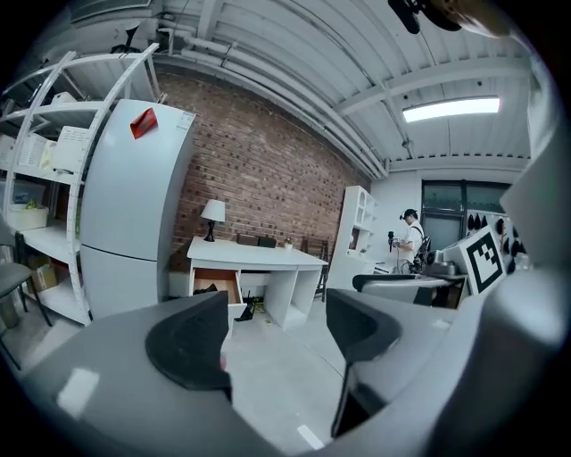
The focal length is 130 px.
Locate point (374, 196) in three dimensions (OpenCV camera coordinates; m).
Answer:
(2.187, -0.737, 2.880)

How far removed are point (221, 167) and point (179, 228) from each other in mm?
710

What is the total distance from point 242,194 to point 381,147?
116.12 inches

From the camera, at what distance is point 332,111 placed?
53.12 inches

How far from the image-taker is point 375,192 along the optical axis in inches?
113.17

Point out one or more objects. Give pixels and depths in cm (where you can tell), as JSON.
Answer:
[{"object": "person", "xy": [410, 236]}, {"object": "distant drawer", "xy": [219, 286], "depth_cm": 84.3}]

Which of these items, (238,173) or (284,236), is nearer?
(238,173)

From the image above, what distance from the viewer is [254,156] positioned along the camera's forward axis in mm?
1380

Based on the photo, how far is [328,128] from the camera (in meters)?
1.745

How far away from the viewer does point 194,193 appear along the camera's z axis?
110.6 centimetres

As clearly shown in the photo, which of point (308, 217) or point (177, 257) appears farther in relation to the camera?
point (308, 217)

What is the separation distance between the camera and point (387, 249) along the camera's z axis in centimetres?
244.0

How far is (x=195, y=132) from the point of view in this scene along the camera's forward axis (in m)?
1.012

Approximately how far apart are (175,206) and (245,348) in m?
1.253

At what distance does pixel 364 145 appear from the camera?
6.086ft

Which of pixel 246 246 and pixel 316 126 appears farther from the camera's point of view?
pixel 316 126

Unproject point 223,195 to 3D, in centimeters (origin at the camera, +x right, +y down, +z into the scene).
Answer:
(-60.4, -32.0, 125.7)

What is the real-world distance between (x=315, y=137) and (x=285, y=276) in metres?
2.018
